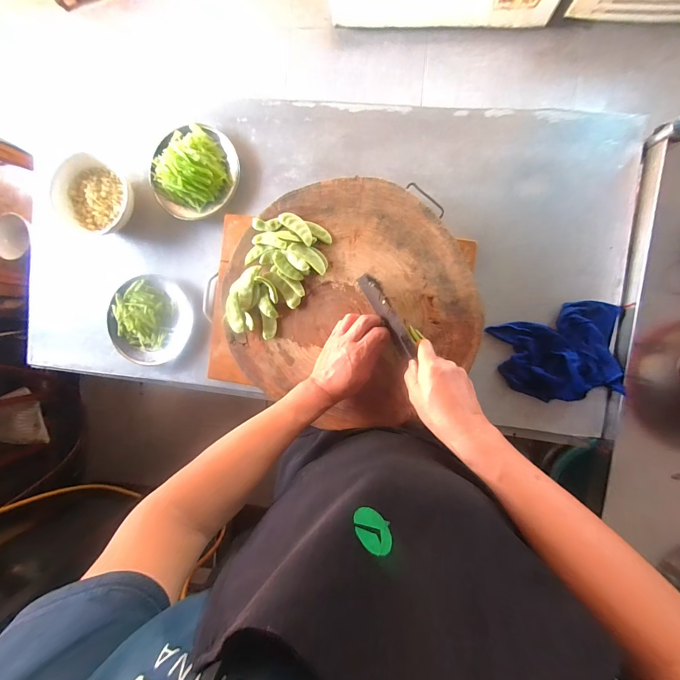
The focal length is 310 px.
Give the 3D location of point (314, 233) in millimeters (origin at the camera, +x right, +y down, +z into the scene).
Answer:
(-42, -172, 494)

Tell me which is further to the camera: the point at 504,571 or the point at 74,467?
the point at 74,467

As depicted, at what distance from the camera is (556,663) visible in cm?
18.6

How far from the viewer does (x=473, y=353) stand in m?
0.49

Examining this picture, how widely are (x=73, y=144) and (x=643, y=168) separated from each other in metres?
1.95

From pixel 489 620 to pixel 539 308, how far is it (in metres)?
0.53

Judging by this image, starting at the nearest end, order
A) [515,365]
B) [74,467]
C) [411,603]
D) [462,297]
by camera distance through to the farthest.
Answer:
[411,603]
[462,297]
[515,365]
[74,467]

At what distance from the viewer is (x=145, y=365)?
0.64 metres

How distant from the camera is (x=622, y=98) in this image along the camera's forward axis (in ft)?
3.56

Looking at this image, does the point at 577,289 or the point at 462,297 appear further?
the point at 577,289

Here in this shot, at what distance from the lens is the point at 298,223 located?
19.41 inches

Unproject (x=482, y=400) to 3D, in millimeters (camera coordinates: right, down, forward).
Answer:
(283, 121, 606)

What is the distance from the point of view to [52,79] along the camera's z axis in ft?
4.13

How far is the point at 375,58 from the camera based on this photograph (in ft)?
3.84

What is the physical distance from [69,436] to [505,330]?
5.761 feet

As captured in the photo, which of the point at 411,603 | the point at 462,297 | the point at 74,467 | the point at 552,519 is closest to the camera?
the point at 411,603

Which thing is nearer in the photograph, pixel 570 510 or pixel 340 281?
pixel 570 510

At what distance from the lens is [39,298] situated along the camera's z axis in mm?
674

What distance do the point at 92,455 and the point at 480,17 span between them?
233.3 centimetres

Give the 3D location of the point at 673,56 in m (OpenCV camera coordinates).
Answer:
(1.144, -0.975, 1.049)

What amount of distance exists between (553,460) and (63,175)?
1.21 metres

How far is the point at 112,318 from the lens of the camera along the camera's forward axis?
637 mm

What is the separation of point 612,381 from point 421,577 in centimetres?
53.1
